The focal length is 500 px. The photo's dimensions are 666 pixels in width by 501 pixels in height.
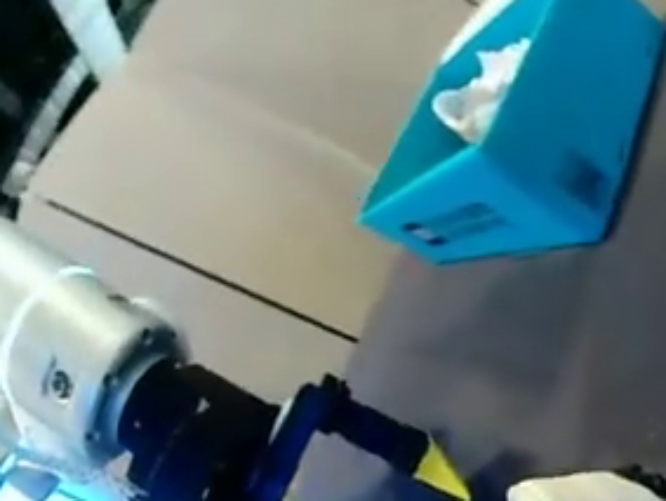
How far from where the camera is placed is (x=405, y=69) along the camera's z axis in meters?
1.850

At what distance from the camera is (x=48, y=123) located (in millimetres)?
5862

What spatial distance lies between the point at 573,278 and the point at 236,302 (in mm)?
1353

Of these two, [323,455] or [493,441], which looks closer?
[493,441]

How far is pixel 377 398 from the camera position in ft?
2.295

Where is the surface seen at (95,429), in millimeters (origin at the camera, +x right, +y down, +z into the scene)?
(-134, 88, 237)

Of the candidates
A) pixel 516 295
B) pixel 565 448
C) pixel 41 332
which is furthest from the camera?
pixel 516 295

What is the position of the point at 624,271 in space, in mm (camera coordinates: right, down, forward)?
(224, 8, 339)

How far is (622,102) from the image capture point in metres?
0.403

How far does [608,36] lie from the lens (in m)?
0.409

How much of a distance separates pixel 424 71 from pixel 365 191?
536 mm

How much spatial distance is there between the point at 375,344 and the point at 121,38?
6.644 metres

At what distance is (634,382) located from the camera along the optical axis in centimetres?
27.5

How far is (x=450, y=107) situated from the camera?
665mm

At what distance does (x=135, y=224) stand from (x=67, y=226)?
0.256 meters

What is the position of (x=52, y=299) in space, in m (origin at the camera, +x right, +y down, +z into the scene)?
(-0.165, 0.019, 0.256)

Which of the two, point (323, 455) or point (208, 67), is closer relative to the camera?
point (323, 455)

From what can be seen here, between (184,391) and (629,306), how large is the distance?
0.305 metres

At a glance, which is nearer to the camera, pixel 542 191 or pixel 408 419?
pixel 542 191

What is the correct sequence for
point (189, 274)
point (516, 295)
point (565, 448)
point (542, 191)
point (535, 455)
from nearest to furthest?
point (565, 448)
point (535, 455)
point (542, 191)
point (516, 295)
point (189, 274)

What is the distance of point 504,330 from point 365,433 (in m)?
0.264

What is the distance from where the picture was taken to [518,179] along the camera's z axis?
37.5 cm

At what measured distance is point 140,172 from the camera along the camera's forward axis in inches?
64.76
